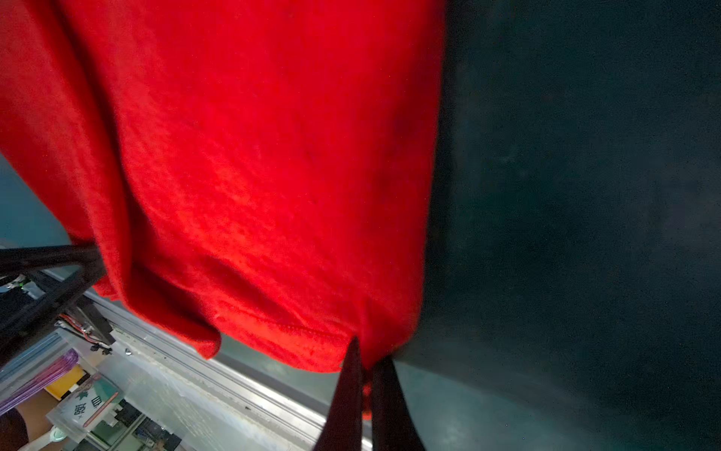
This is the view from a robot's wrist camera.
Looking at this photo, what's the depth of the spot at pixel <371, 339> (cm)? Answer in a sentence.
I'd say 8.7 cm.
Looking at this photo, what's the depth of the spot at pixel <519, 355> (cm)? Answer in a sentence.
I'd say 7.3 cm.
Looking at this photo, what's the depth of the spot at pixel <249, 110> (cm)? Answer in a sentence.
I'd say 5.7 cm.
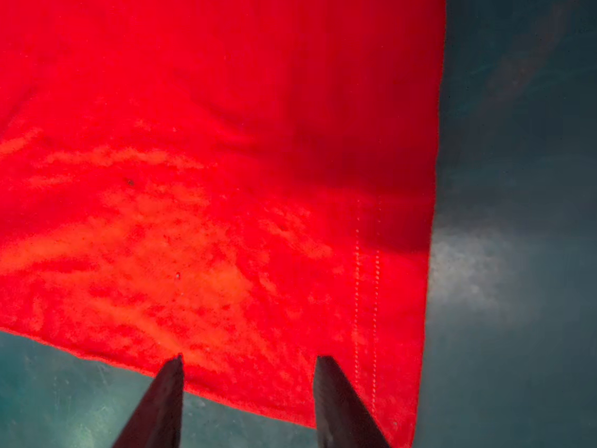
Looking at this photo, what's the depth of the spot at pixel <439, 423> (cm)? Answer in a sentence.
I'd say 15.4 cm.
Looking at this photo, what's the depth of the spot at pixel <97, 140> (cm)? Answer in a sentence.
I'd say 13.3 cm.
Looking at this photo, what's the depth of the spot at pixel <98, 92> (cm)? Answer in a sentence.
I'd say 12.4 cm.
